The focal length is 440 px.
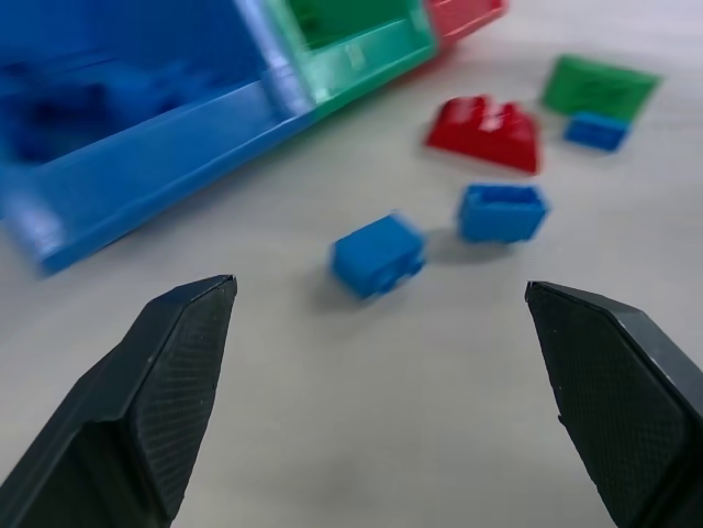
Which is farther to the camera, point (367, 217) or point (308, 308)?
point (367, 217)

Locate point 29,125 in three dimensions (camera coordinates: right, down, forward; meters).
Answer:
(-0.144, -0.062, 0.191)

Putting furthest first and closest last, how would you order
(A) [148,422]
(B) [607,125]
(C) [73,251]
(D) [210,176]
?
(B) [607,125] > (D) [210,176] > (C) [73,251] > (A) [148,422]

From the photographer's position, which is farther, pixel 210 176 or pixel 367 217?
pixel 367 217

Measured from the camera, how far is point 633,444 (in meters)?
0.066

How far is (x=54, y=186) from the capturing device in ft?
0.417

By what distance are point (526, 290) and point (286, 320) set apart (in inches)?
3.10

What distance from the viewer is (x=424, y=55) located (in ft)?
0.835

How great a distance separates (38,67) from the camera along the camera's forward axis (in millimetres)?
216

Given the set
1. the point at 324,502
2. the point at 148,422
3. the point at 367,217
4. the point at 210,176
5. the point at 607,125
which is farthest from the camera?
the point at 607,125

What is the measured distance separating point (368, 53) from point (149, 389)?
21.0 cm

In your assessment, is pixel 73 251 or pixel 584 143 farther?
pixel 584 143

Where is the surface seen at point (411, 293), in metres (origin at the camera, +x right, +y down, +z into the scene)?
(0.022, 0.010, 0.161)

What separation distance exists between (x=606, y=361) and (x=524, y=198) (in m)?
0.116

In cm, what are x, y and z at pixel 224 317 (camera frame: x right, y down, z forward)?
(-2.8, 1.1, 9.4)

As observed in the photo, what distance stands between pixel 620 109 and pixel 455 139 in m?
0.113

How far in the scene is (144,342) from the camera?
2.60 inches

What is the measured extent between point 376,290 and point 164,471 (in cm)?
10.1

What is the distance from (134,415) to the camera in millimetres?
57

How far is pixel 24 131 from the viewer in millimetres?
186

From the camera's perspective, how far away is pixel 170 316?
0.235 ft

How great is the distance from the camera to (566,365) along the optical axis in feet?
0.277

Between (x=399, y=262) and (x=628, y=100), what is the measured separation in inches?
7.83
